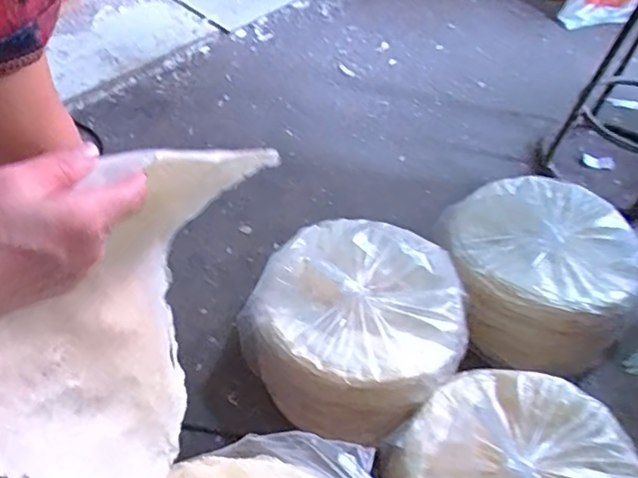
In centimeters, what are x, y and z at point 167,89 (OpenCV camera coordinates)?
(-50.3, -49.7, 178.4)

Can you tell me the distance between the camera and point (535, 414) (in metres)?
0.90

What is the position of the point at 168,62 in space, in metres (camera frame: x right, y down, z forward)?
(-0.527, -0.618, 1.877)

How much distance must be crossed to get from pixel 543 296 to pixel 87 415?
876 mm

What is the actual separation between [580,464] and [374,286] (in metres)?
0.41

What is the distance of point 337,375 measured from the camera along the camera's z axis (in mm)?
889

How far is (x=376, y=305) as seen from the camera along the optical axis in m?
0.97

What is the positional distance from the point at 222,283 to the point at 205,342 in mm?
156

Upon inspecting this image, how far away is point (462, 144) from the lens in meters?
1.58

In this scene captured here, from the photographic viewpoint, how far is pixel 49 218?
0.24 m

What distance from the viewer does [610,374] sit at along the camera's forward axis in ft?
3.84

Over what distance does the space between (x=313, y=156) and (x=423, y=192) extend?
1.119ft

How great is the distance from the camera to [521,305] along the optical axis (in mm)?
1053

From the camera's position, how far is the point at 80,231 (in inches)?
9.86

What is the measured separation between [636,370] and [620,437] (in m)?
0.37

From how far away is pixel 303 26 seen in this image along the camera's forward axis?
2.10 meters

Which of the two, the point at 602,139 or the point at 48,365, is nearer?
the point at 48,365

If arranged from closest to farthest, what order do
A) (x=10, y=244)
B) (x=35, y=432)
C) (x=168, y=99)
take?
(x=10, y=244) < (x=35, y=432) < (x=168, y=99)

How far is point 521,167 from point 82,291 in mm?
1336

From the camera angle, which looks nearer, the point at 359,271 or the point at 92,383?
the point at 92,383

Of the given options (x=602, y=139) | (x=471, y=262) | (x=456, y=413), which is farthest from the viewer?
(x=602, y=139)

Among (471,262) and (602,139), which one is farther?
(602,139)

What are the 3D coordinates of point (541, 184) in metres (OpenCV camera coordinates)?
(0.490, -0.120, 1.227)
